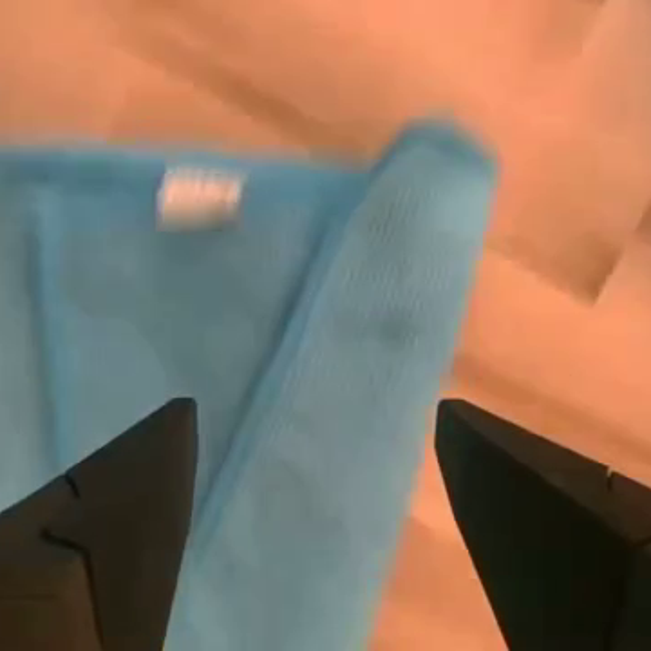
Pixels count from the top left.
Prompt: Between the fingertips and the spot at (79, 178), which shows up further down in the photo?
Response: The fingertips

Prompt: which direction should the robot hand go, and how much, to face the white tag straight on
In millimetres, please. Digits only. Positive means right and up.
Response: (-36, 30)

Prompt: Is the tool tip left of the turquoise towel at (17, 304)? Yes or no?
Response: No

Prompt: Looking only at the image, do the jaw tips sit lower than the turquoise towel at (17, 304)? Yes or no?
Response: Yes

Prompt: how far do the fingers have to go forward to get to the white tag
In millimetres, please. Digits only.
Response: 87

